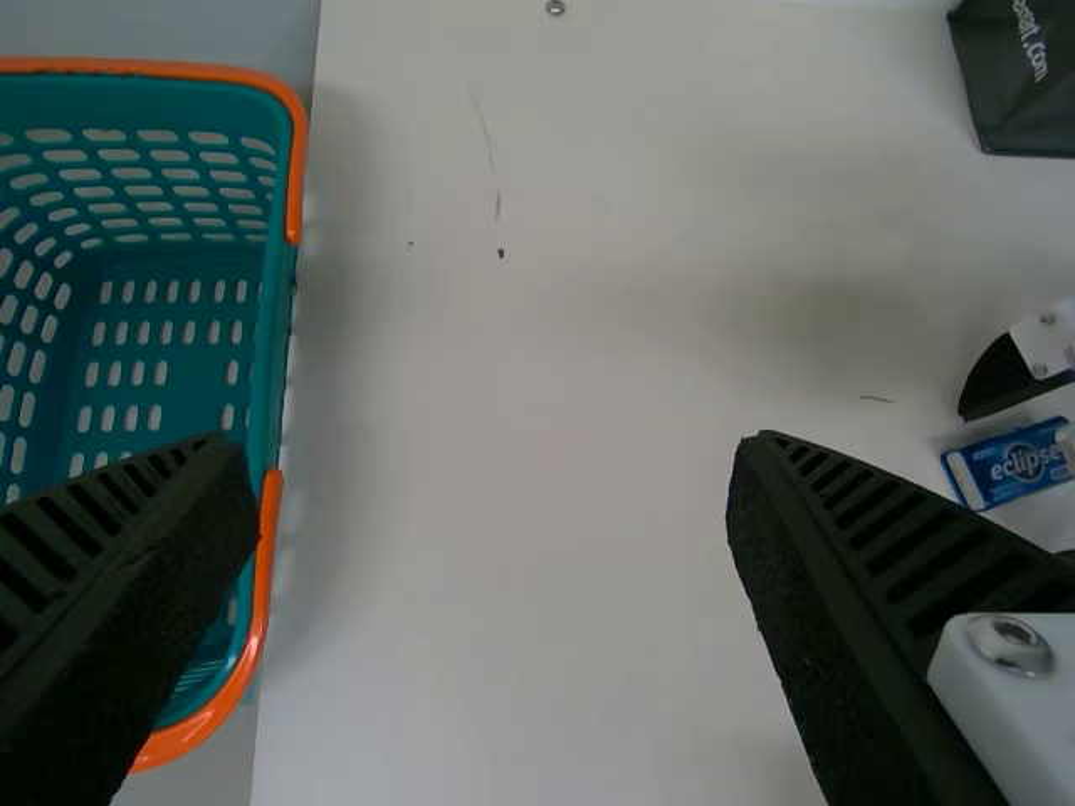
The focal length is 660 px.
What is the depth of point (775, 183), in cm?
45.4
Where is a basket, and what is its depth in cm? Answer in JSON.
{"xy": [152, 175], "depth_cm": 44.9}
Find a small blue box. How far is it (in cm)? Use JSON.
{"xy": [995, 471], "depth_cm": 38.0}
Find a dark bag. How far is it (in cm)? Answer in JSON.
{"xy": [1013, 42], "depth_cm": 45.8}
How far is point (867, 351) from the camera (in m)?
0.423
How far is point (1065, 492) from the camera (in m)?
0.406
